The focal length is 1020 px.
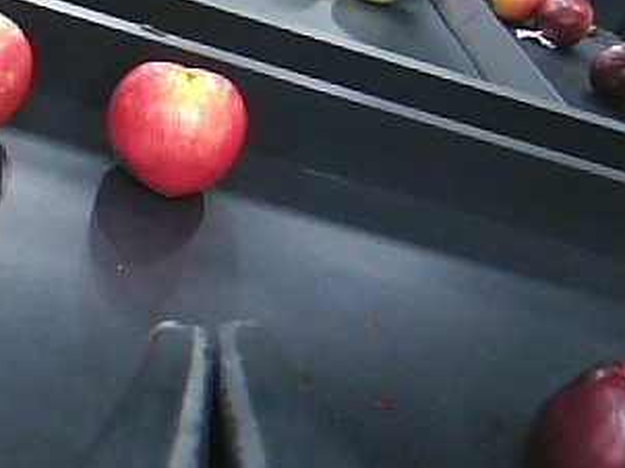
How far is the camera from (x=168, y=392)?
0.10 meters

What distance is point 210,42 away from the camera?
35.60 inches

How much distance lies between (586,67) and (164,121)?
3.006ft

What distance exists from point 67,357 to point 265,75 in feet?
1.11

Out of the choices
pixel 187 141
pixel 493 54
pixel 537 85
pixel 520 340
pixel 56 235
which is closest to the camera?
pixel 56 235

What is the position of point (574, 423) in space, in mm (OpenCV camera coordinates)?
(134, 97, 559)

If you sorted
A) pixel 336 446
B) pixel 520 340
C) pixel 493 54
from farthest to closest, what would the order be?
pixel 493 54 > pixel 520 340 > pixel 336 446

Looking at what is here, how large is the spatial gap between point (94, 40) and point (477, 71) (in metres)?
0.62

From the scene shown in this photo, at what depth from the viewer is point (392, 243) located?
2.591 ft

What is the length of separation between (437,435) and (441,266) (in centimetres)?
20.6

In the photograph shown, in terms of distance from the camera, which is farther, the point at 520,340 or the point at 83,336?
the point at 520,340

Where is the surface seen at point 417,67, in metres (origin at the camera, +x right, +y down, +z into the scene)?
(0.095, -0.153, 0.943)

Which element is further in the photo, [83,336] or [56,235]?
[56,235]

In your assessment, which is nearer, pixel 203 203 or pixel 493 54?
pixel 203 203

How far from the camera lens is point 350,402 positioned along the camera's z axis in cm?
60.3

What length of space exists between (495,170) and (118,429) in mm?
796

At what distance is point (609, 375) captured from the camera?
0.57 metres

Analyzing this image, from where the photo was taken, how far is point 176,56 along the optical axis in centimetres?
79.0

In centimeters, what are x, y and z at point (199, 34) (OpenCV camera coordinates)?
(-10.0, -17.8, 89.8)

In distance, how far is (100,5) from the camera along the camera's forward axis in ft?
2.87

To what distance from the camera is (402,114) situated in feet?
2.74

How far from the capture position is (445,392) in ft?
2.12

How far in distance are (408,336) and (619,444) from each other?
16.9cm
